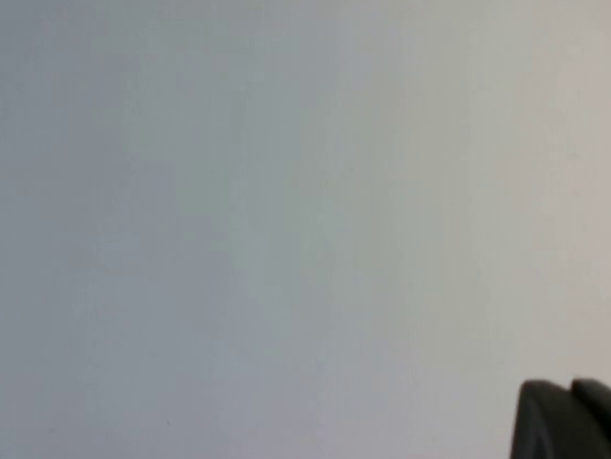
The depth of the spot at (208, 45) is 618mm.
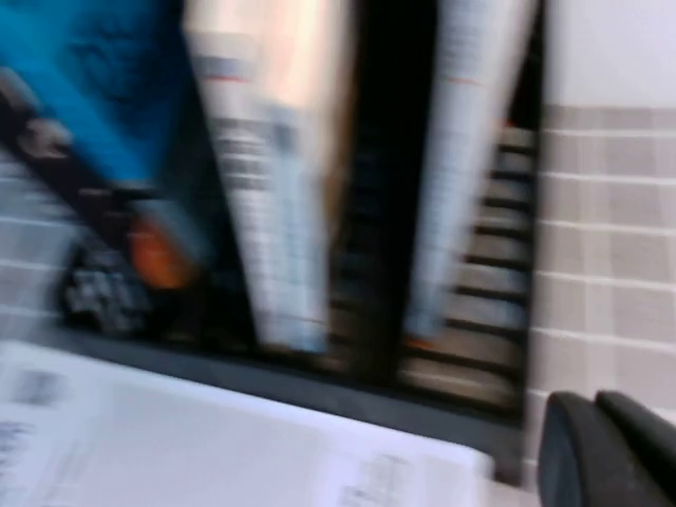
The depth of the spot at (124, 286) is 380mm.
